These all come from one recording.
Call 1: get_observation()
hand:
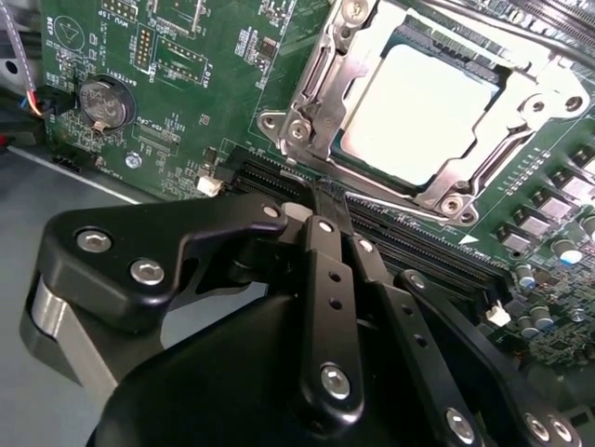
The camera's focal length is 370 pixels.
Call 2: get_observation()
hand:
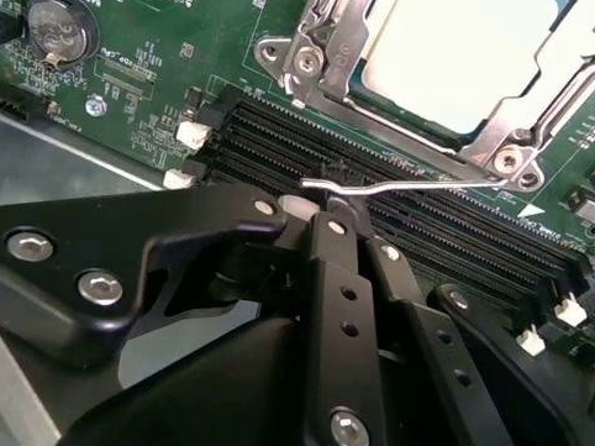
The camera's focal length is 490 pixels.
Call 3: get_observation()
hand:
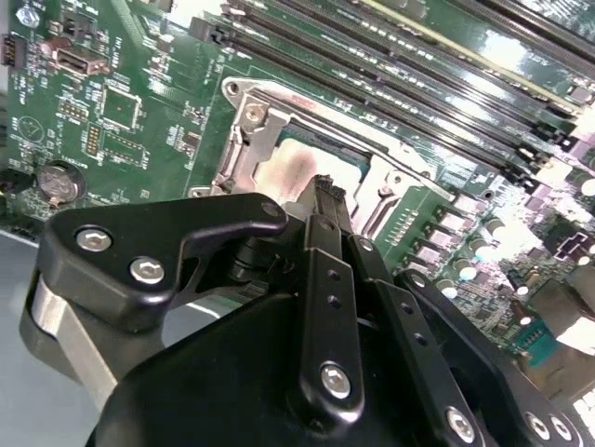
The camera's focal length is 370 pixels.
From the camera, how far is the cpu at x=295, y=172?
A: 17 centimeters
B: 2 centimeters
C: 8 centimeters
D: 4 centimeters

A

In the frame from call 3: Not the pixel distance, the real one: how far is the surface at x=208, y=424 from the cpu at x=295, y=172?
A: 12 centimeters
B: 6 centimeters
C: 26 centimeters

A

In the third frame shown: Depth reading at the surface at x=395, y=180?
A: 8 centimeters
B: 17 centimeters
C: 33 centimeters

B

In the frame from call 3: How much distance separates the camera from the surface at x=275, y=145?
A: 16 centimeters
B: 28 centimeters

A

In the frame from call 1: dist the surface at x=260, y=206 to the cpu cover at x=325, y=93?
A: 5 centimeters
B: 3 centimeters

A

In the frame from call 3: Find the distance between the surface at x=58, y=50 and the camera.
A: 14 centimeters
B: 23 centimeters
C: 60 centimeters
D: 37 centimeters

A

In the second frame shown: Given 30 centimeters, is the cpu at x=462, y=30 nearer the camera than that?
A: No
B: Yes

B

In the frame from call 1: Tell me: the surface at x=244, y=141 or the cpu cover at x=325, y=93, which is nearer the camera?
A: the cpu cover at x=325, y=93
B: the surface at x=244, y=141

A

